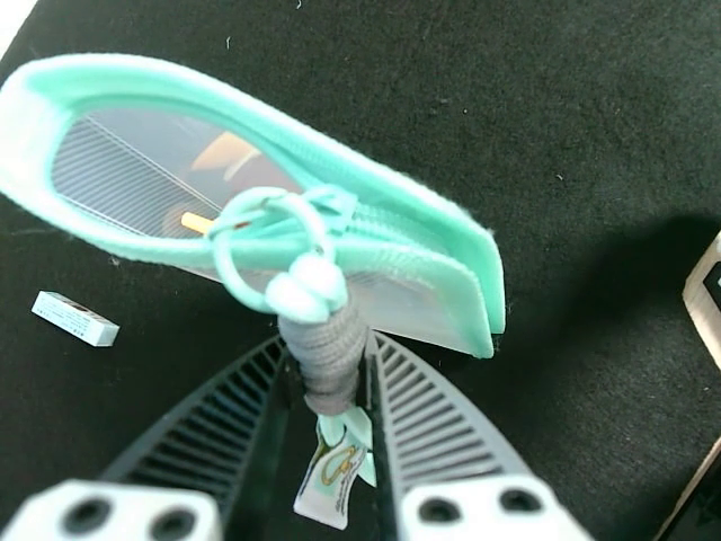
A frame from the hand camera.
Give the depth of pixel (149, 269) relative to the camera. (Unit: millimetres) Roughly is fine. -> 340 millimetres.
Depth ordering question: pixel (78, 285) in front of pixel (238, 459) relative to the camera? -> No.
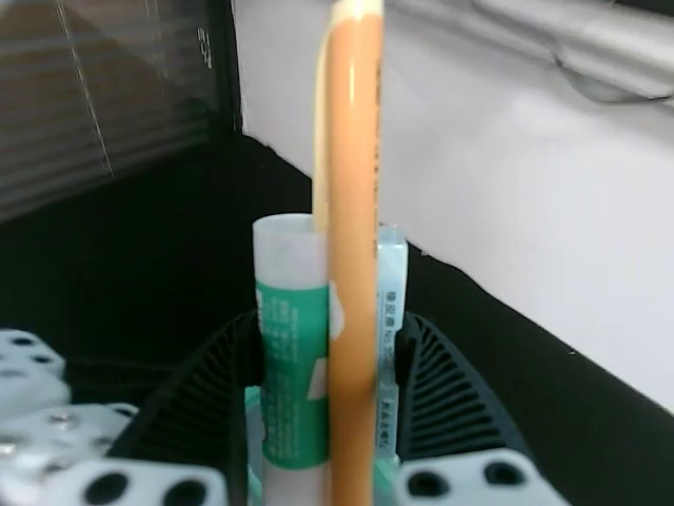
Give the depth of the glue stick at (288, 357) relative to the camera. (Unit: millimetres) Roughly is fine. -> 114 millimetres.
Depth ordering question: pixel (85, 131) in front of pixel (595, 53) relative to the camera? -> No.
